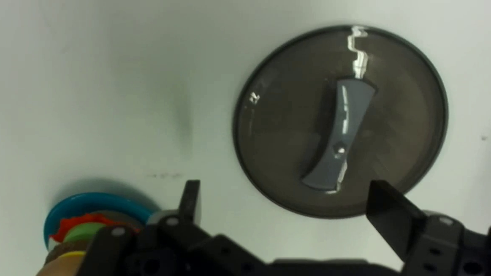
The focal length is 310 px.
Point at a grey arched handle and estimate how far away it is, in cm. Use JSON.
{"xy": [354, 91], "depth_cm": 16.6}
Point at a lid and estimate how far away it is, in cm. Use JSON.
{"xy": [341, 116], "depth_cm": 17.3}
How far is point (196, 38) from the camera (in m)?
0.166
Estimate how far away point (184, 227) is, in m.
0.112
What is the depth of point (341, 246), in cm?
21.4
